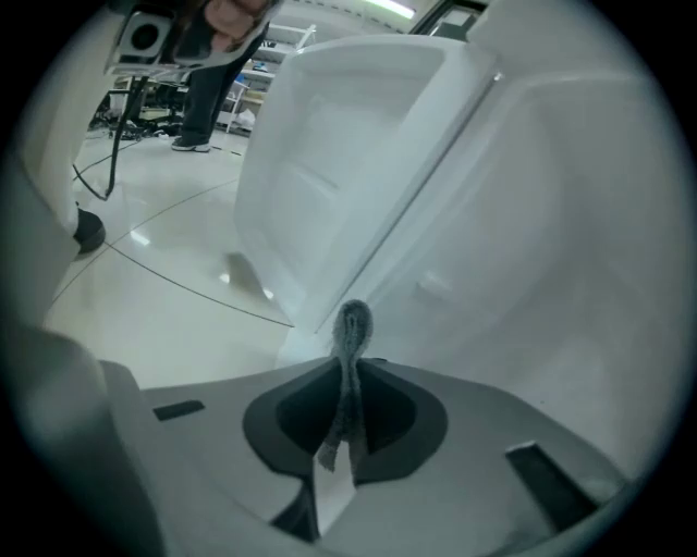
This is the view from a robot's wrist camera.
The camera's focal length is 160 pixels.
I want to know how far point (x=278, y=376) is from the camera.
A) 0.037 meters
B) 0.070 meters
C) 0.020 meters
Answer: B
What depth does the camera see point (x=353, y=391) at?
A) 0.341 meters
B) 0.174 meters
C) 0.089 meters
D) 0.046 meters
Answer: C
What depth would a depth sensor at the camera report for point (x=283, y=373)?
A) 0.041 meters
B) 0.023 meters
C) 0.073 meters
D) 0.130 meters
Answer: C
What's the depth to point (x=280, y=374)?
A) 0.072 meters
B) 0.040 meters
C) 0.023 meters
Answer: A
Estimate how far from the lens point (x=282, y=390) is.
A) 0.041 meters
B) 0.061 meters
Answer: B
Range to point (x=263, y=376)?
A) 0.104 meters
B) 0.161 meters
C) 0.067 meters
D) 0.044 meters
Answer: C
Point (x=282, y=390) is how far from point (x=278, y=376)?
Answer: 0.010 meters
How far apart are point (x=327, y=404) and point (x=263, y=376) in real space, point to point?
A) 0.039 meters
B) 0.064 meters
Answer: A
